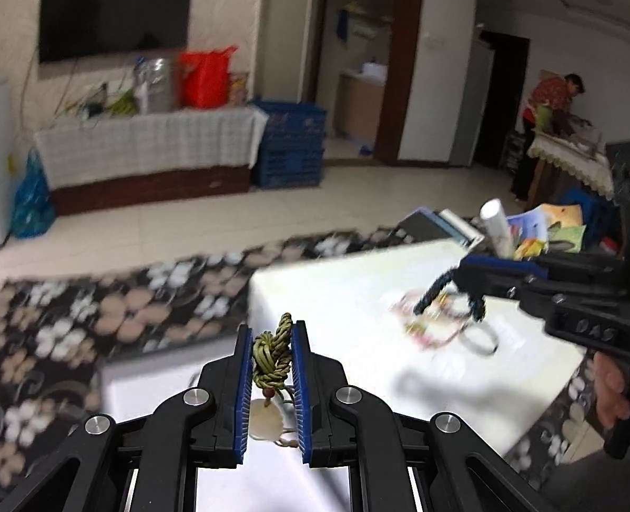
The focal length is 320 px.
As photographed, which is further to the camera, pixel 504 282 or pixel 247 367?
pixel 504 282

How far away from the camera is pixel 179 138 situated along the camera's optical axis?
1.45 metres

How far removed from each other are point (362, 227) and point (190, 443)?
1700 millimetres

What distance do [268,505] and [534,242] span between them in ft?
2.18

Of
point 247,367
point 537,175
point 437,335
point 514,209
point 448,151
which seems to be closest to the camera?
point 247,367

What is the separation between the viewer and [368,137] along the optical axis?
3085mm

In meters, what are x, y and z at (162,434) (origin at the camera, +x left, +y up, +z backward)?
(0.033, -0.041, -0.059)

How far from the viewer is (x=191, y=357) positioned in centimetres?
33.5

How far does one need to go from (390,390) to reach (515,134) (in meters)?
4.53

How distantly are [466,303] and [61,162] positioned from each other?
171.1cm

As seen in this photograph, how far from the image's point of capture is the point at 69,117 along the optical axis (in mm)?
1266

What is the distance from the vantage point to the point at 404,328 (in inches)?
12.39

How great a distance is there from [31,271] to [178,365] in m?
1.20

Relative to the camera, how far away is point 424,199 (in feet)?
7.48

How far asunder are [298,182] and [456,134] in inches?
81.70

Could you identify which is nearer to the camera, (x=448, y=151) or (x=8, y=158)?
(x=8, y=158)

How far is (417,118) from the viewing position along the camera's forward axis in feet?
8.72

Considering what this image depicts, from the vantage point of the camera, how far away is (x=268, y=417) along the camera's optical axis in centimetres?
13.4

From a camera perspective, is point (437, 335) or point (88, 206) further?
point (88, 206)

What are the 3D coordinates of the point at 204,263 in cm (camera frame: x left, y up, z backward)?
(18.1, -1.3, -51.2)

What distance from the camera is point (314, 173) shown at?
2.04 metres

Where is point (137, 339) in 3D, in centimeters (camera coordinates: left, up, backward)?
(22.1, -10.7, -35.5)

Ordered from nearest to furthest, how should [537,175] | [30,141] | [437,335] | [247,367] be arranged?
[247,367], [437,335], [30,141], [537,175]
